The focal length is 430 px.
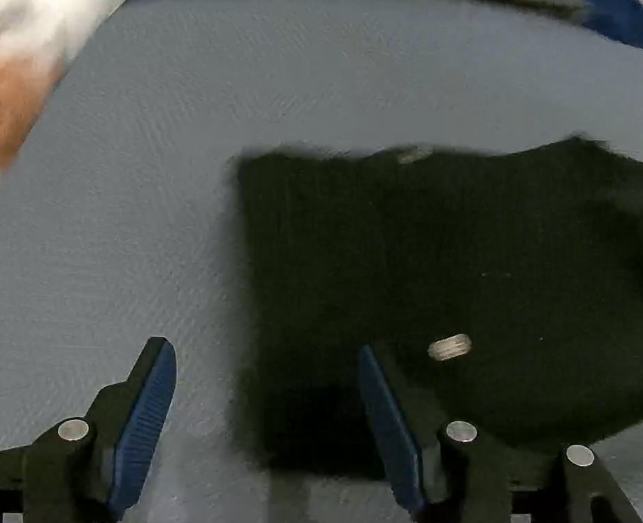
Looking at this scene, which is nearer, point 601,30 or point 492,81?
point 492,81

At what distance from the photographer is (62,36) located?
0.343 meters

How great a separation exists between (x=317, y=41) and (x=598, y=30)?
49.7 centimetres

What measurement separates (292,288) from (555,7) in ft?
2.016

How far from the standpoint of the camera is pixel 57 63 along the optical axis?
0.338 meters

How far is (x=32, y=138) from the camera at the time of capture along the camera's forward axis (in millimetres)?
301

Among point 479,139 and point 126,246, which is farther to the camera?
point 479,139

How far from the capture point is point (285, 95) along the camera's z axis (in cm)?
34.2

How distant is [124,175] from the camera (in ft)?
0.931

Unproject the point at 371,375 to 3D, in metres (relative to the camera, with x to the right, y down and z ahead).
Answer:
(0.012, 0.027, 0.098)

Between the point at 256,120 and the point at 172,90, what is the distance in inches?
3.48

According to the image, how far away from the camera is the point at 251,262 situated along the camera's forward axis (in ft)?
0.788

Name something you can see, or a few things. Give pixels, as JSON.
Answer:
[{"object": "grey mesh bed cover", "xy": [124, 197]}, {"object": "black pants", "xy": [492, 295]}]

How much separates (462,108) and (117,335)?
0.327 m

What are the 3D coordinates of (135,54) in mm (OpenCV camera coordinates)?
(-185, -211, 371)

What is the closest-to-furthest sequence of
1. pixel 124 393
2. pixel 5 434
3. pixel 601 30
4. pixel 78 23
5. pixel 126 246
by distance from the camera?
pixel 124 393, pixel 5 434, pixel 126 246, pixel 78 23, pixel 601 30

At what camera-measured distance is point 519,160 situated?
287 millimetres

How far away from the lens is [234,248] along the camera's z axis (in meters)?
0.258
